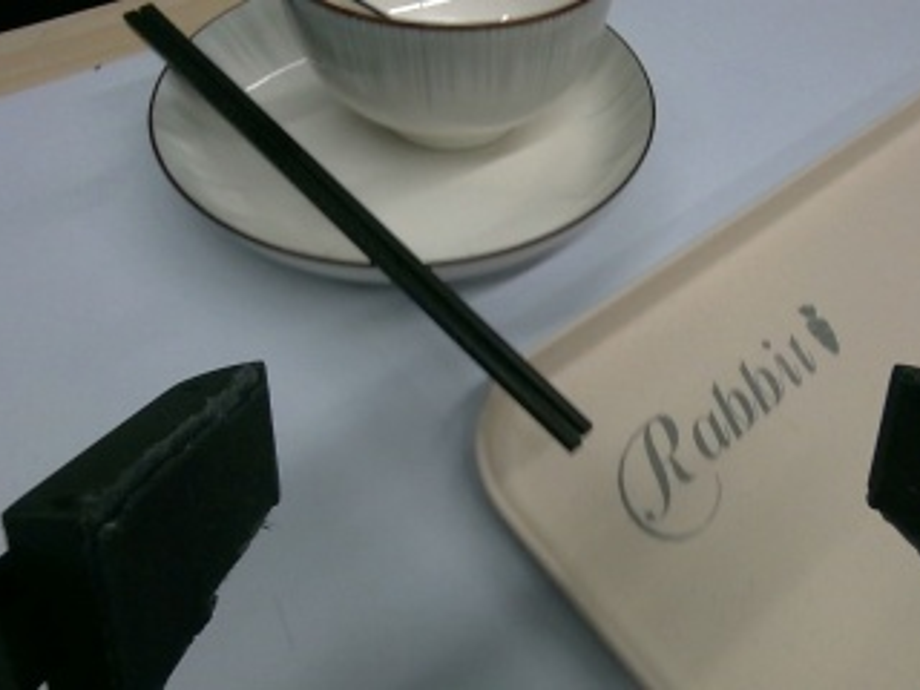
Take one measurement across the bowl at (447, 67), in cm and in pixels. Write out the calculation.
True size ≈ 8.6 cm
Edge pixels: (320, 74), (579, 74)
Apparent size = 579 − 320 = 259 px
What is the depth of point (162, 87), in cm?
22.1
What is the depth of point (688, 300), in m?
0.218
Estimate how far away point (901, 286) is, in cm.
22.7
